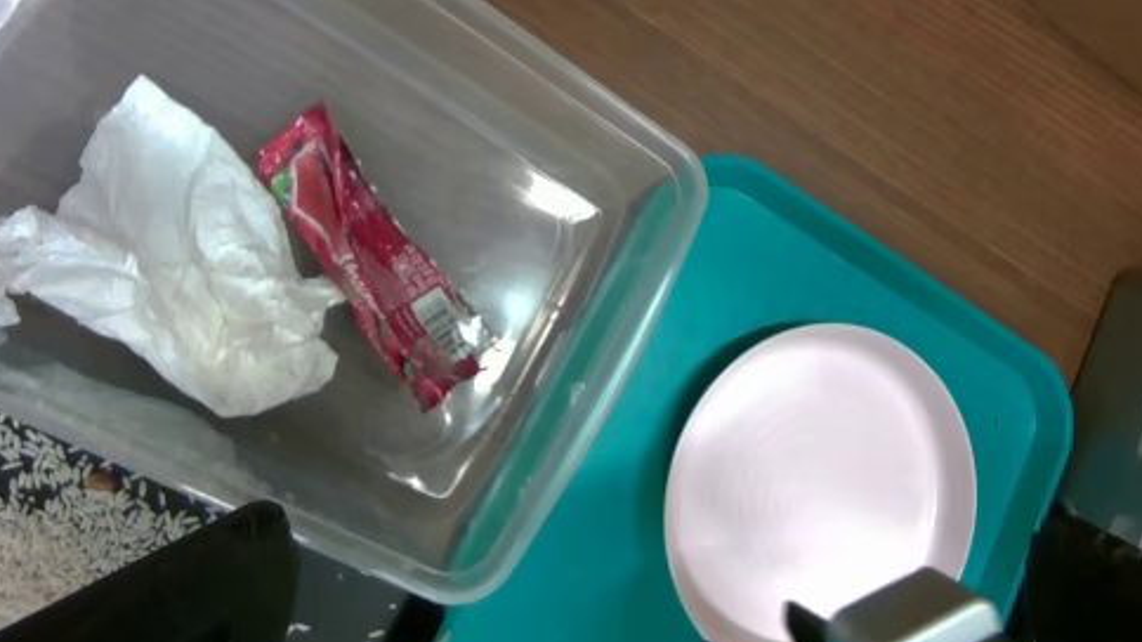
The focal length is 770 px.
Quick question, how long is the red wrapper at pixel (418, 322)?
[A] 0.128 m [B] 0.083 m
Answer:
A
How far into the scene is the teal serving tray at pixel (581, 629), counting from the camera?
[A] 0.369 m [B] 2.747 m [C] 0.721 m [D] 1.408 m
Answer:
A
width check, the red wrapper at pixel (418, 322) vs 0.016 m: is it wider
[A] Yes [B] No
Answer:
A
